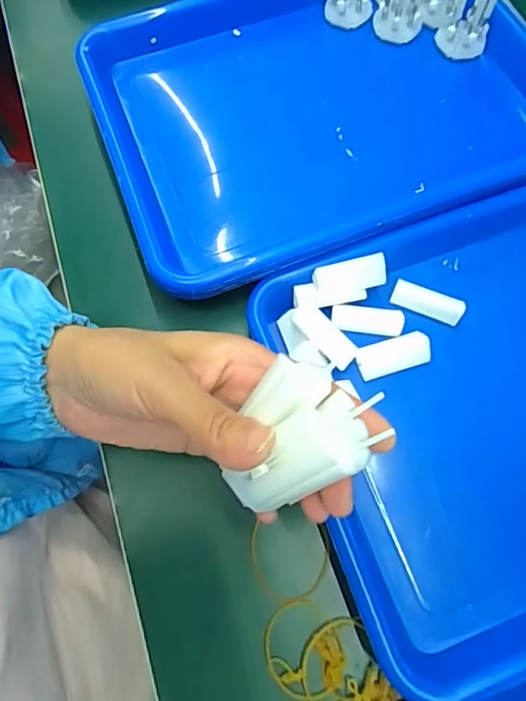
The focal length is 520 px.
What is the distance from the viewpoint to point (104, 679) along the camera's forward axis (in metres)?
0.32

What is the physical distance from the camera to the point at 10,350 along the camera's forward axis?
0.821ft

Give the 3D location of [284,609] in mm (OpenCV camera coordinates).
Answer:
(12, 143, 301)

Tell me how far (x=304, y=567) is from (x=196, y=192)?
10.05 inches

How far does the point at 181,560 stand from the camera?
309 millimetres

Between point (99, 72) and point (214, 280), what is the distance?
0.22 metres

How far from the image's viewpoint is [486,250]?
1.197 feet

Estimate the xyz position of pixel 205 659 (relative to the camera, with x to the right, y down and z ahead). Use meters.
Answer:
(-0.031, 0.166, 0.295)

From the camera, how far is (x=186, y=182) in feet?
1.21

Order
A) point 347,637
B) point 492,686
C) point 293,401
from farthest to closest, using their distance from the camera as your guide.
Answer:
1. point 347,637
2. point 492,686
3. point 293,401

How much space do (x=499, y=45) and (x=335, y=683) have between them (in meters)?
0.45

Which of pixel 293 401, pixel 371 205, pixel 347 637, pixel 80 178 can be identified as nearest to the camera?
pixel 293 401

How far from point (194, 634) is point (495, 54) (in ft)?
1.51

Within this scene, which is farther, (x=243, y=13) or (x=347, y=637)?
(x=243, y=13)

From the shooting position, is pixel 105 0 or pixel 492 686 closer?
pixel 492 686

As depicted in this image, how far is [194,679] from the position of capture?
29.1 cm

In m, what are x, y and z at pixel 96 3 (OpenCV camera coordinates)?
(-0.160, -0.335, 0.473)

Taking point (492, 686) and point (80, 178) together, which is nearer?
point (492, 686)

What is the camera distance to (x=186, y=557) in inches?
12.20

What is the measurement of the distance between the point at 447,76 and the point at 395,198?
156mm

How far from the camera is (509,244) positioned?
14.44 inches

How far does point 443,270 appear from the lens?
0.36 meters

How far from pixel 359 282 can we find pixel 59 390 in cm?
19.2
